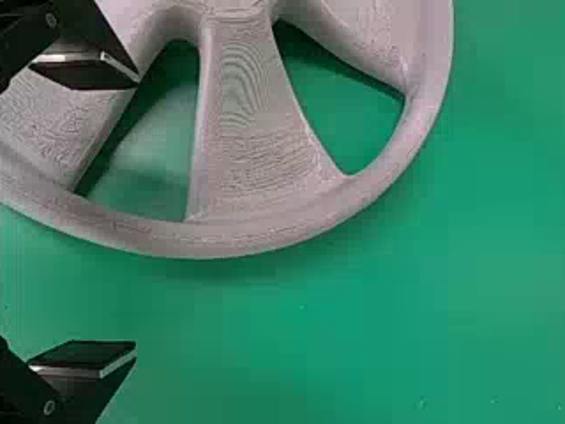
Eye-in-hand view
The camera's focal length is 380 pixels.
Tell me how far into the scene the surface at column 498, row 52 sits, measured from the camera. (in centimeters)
29.4cm
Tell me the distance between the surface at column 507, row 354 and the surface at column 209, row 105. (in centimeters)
26.5cm
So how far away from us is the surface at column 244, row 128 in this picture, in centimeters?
20.9cm
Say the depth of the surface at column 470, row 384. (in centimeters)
25.0cm
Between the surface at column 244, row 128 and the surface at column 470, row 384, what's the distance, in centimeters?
22.6cm
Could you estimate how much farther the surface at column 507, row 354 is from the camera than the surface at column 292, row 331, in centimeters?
4.5cm
